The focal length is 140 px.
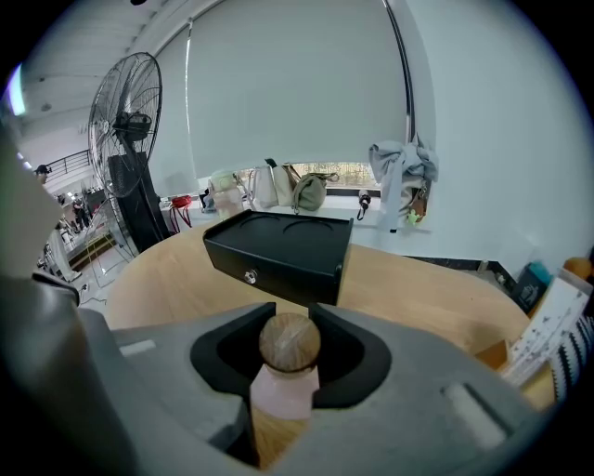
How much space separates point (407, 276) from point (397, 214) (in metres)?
0.473

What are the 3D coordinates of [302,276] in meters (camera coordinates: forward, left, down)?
(0.155, -0.009, 0.046)

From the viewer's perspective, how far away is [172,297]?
0.194 m

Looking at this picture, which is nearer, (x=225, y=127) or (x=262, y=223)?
(x=262, y=223)

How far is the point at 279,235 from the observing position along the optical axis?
226 millimetres

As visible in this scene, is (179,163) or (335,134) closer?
(335,134)

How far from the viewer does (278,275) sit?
172mm

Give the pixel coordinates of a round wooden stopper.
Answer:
[290, 339]

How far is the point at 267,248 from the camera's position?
0.194 metres

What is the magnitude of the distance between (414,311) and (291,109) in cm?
111.1

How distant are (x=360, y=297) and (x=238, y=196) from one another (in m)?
0.380

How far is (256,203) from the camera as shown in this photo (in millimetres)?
896

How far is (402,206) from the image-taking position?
60.9cm

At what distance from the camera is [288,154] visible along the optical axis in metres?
0.894

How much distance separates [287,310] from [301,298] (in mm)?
26

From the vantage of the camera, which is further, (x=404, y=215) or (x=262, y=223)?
(x=404, y=215)

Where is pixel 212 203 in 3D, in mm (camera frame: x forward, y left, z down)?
(938, 605, -238)

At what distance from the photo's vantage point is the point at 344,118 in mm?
694
